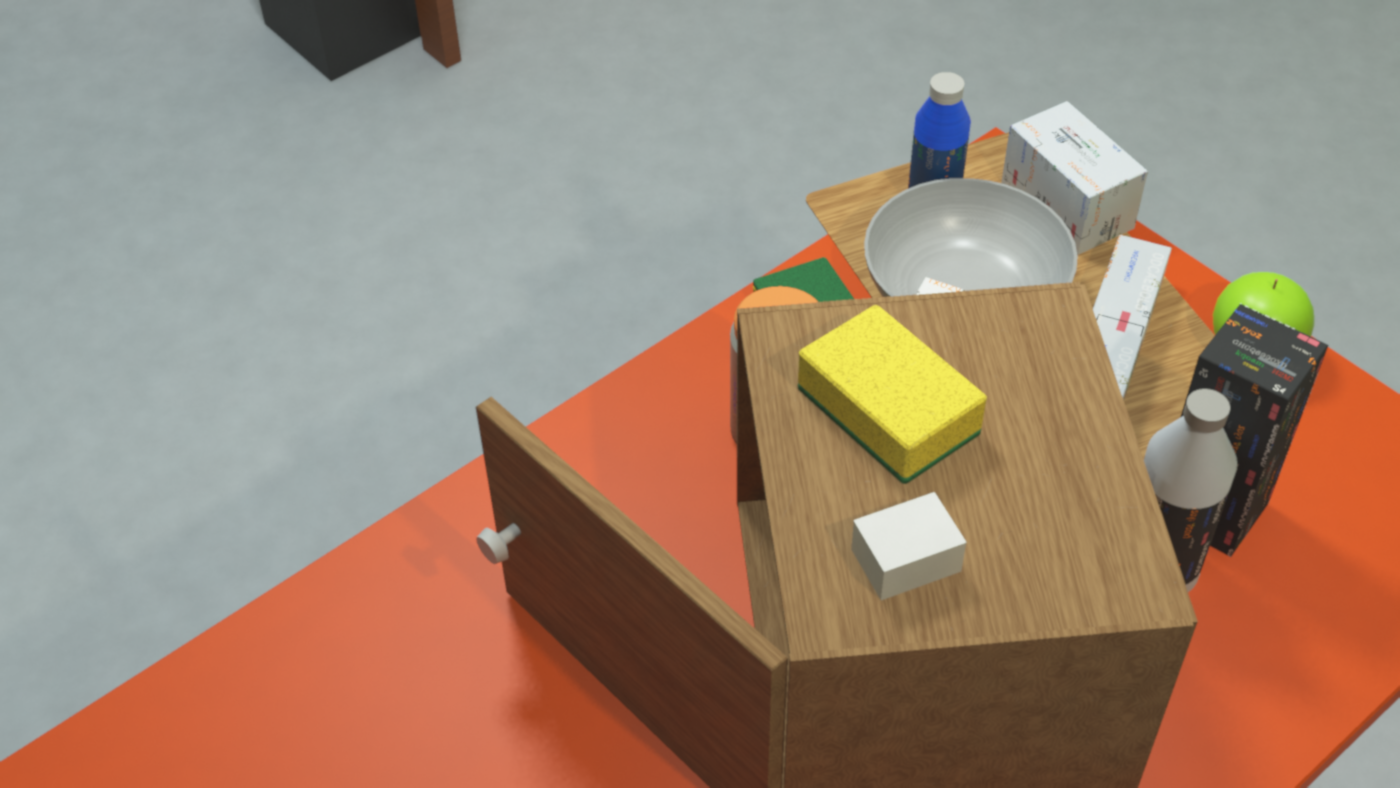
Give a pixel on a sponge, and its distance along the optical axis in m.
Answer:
(891, 393), 1.165 m

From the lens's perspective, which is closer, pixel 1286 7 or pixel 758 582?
pixel 758 582

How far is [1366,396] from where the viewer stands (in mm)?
1512

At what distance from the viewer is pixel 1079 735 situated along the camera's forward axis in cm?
118.0

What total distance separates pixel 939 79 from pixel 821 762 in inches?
26.54

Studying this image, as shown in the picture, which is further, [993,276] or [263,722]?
[993,276]

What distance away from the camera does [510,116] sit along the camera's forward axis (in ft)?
10.541

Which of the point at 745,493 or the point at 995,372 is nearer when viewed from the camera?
the point at 995,372

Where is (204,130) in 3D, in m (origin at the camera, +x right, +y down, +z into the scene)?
(-0.899, -0.478, 3.198)

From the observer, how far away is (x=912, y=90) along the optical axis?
324.7 cm

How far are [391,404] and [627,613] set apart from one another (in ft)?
5.313

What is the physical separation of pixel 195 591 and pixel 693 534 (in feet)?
4.373

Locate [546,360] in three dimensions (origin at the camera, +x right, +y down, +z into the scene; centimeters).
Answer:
(-24.6, -5.4, 281.8)

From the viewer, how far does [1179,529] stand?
1309mm

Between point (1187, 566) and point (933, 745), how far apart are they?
29.7cm

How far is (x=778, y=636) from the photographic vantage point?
1.351 meters

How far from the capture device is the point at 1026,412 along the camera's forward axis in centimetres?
120.4

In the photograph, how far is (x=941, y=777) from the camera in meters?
1.206

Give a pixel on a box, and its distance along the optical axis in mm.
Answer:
(1075,174), 1591 mm
